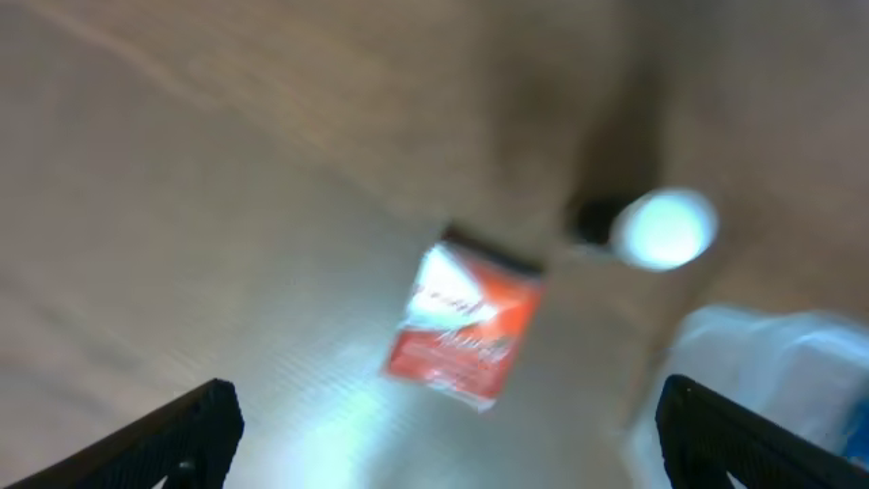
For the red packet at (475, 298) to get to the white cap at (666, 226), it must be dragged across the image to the right.
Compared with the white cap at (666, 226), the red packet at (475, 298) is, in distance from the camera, farther.
